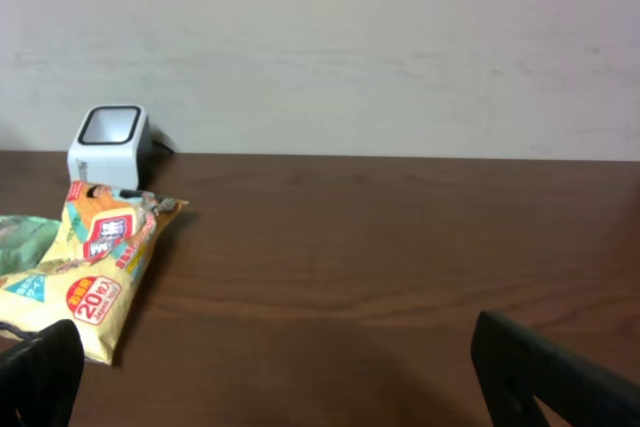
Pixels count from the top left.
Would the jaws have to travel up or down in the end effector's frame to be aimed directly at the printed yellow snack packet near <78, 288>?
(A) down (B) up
A

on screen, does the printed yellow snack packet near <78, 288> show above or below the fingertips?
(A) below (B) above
B

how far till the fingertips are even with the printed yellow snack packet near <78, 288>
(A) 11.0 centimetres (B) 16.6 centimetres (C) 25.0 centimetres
B

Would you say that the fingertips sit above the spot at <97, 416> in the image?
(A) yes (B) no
A

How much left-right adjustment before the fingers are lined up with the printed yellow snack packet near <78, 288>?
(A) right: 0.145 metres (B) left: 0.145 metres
B

